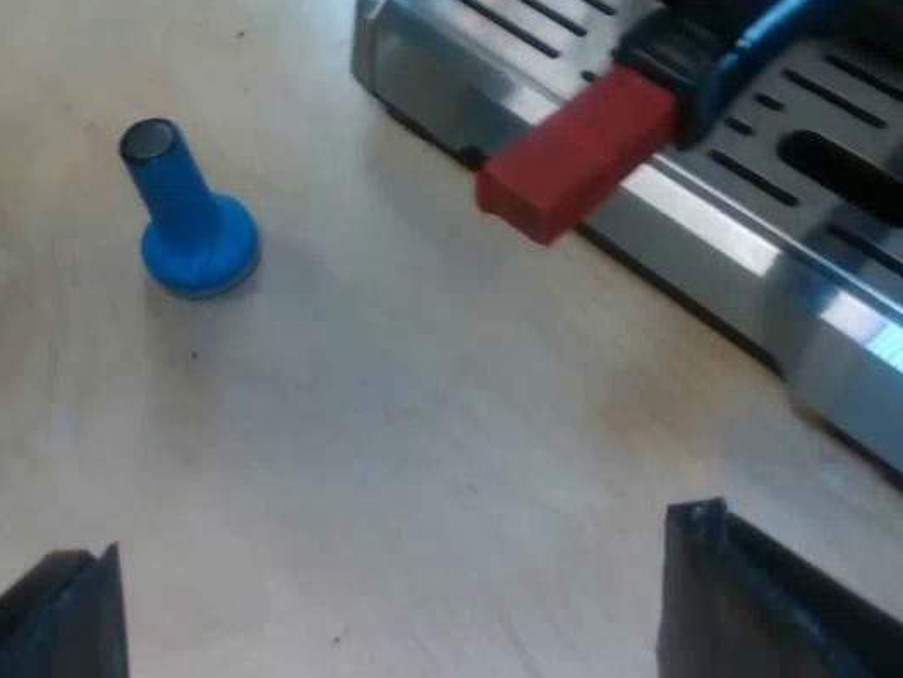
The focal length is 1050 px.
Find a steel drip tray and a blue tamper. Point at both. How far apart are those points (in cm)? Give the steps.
Steel drip tray: at (771, 223), depth ≈ 35.3 cm
Blue tamper: at (199, 244), depth ≈ 43.5 cm
Gap in the image plane ≈ 20.5 cm
Depth gap = 43.5 - 35.3 = 8.2 cm
Straight-line distance = √(gap in the image plane² + depth gap²) = √(20.5² + 8.2²) = 22.1 cm
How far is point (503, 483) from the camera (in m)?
0.381
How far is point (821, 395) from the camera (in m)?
0.353
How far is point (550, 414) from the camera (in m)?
0.392
